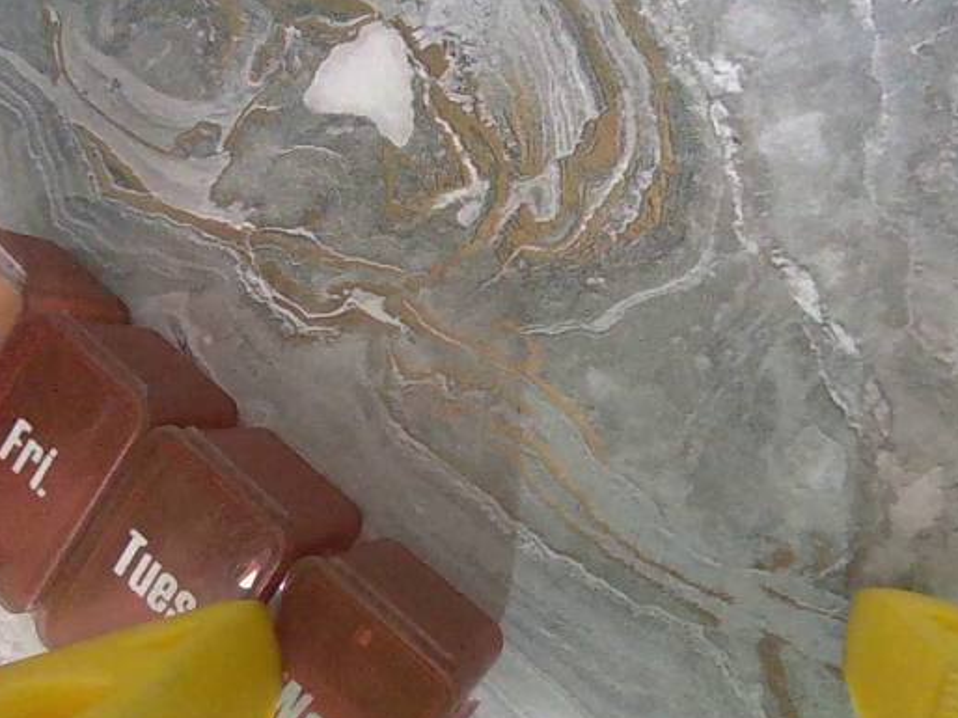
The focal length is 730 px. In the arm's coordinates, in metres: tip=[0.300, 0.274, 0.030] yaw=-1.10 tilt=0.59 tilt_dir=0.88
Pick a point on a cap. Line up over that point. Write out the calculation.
Cap: at (204, 517)
Going straight down, the gripper lands at: (585, 604)
Gap right in the image ≈ -0.048 m
Gap up in the image ≈ 0.014 m
Image right, in the arm's axes = (cos(yaw), sin(yaw)) = (cos(-1.10), sin(-1.10)) = (0.454, -0.891)
Image up, in the arm's axes = (-sin(yaw), cos(yaw)) = (0.891, 0.454)
Move = gap right · image right + gap up · image up = -0.048 · (0.454, -0.891) + 0.014 · (0.891, 0.454) = (-0.009, 0.049) m
New position = tip + move = (0.300, 0.274) + (-0.009, 0.049) = (0.291, 0.323) m
Length of the move = √((-0.009)² + 0.049²) = 0.050 m
Already lined up (within 0.02 m)? 0.050 ≥ 0.02, so no
